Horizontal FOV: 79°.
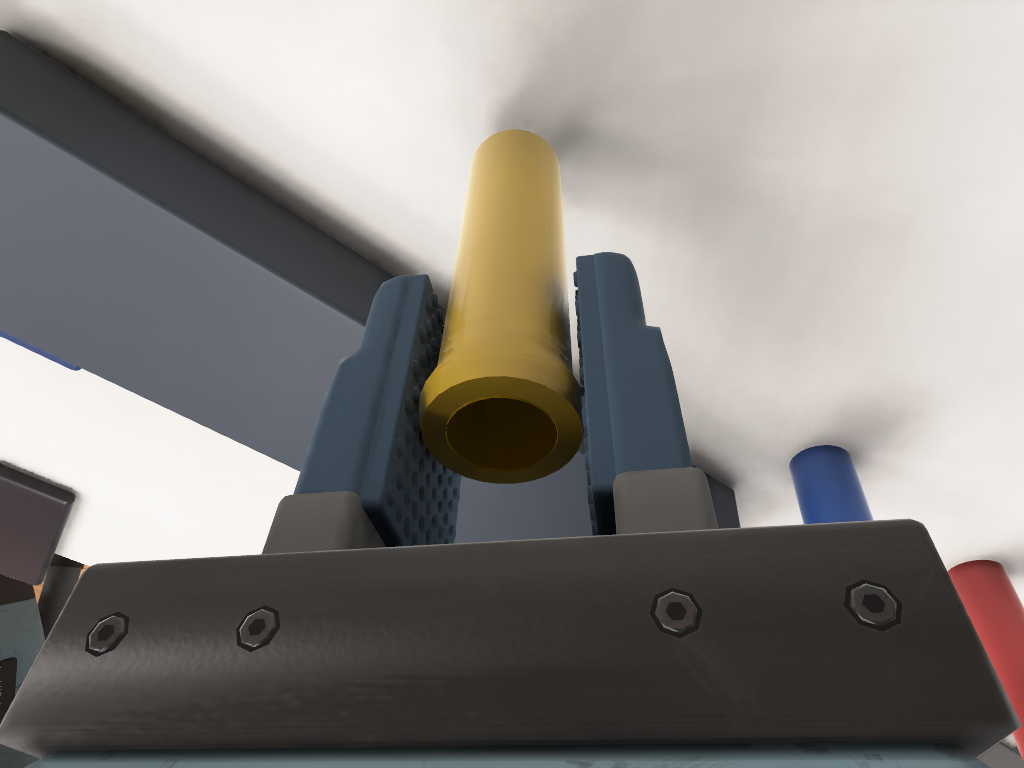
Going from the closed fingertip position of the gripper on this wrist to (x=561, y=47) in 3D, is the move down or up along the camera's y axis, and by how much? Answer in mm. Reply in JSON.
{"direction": "up", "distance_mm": 76}

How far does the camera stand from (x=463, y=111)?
0.571 ft

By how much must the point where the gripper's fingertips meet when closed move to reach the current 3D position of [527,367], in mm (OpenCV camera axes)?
(1, 7, -38)

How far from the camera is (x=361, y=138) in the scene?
0.183m

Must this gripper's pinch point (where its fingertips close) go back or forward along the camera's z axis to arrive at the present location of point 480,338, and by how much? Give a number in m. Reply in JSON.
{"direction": "back", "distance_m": 0.031}

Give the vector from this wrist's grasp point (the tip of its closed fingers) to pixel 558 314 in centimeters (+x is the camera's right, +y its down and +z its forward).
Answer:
(0.7, -0.3, -2.0)

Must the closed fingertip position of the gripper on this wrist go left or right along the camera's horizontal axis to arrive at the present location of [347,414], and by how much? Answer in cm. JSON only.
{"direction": "left", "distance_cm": 2.6}

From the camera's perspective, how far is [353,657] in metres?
0.062

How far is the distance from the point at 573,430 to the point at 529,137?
0.090m

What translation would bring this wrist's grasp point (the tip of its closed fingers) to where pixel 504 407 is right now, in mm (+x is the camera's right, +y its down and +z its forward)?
(-2, 14, -12)

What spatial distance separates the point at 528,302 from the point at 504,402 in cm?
2.2

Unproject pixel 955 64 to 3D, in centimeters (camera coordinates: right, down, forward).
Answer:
(10.9, -7.8, 15.3)

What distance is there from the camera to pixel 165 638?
6.7cm

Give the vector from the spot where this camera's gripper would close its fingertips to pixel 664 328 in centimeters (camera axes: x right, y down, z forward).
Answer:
(5.3, -1.0, 8.8)

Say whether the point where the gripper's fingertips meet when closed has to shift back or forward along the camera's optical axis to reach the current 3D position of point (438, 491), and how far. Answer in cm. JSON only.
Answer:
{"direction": "back", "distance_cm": 2.1}

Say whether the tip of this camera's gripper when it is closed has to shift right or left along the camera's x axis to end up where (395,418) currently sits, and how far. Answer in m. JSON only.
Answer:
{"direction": "left", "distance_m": 0.018}

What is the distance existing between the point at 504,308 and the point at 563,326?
0.040 ft

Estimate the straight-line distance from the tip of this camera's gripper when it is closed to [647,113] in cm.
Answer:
8.2

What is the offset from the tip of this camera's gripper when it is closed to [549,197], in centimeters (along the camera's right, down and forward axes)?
(0.8, -3.2, 0.9)

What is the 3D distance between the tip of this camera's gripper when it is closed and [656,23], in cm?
8.9
